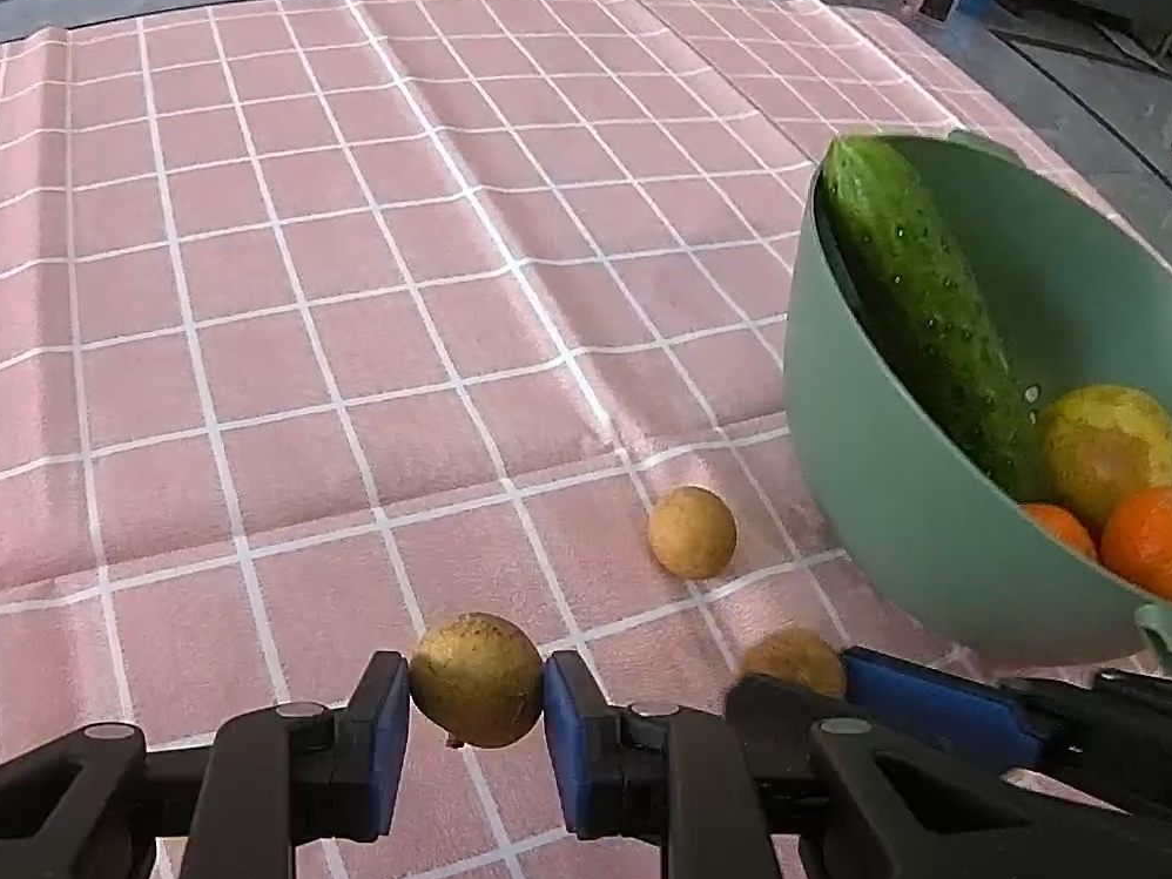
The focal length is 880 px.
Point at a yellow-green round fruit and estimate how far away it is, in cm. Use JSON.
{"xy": [471, 669], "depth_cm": 14.6}
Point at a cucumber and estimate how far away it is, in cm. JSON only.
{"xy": [922, 304], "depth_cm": 23.1}
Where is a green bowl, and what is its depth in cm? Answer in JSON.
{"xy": [1084, 309], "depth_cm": 28.9}
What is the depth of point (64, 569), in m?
0.217
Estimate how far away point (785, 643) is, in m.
0.188
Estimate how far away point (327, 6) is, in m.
0.432
